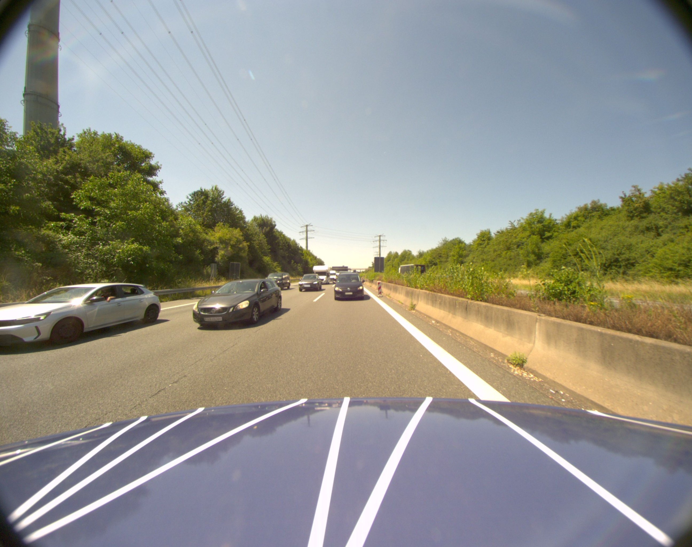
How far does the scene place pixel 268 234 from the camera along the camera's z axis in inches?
2704

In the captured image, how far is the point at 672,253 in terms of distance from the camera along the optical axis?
19.0 meters

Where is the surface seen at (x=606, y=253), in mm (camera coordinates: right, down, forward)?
(24844, -2194, 23294)

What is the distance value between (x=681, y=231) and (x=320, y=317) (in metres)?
29.9

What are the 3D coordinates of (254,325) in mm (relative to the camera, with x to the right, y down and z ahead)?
(-2986, 1590, 7807)

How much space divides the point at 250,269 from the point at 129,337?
131 feet

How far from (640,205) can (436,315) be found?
31.8m

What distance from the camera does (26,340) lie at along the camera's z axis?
536 centimetres

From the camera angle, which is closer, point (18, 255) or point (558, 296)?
point (558, 296)

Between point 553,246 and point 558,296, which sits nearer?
point 558,296

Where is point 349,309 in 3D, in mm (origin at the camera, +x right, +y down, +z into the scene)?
(115, 1545, 11252)

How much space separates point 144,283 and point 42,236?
6.13m

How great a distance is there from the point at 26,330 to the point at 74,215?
23666mm

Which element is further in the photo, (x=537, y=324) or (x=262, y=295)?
(x=262, y=295)

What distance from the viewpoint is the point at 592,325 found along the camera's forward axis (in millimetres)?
3138

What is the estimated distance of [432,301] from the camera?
7959 mm

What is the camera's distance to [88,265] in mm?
17063

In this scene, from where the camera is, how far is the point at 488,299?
5439mm

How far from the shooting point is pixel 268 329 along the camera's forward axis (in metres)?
7.52

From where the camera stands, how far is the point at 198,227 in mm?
31300

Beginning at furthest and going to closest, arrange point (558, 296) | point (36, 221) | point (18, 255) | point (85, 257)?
point (85, 257) → point (36, 221) → point (18, 255) → point (558, 296)

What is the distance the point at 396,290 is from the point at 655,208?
1125 inches

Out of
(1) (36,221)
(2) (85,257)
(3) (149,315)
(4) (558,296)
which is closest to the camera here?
(4) (558,296)
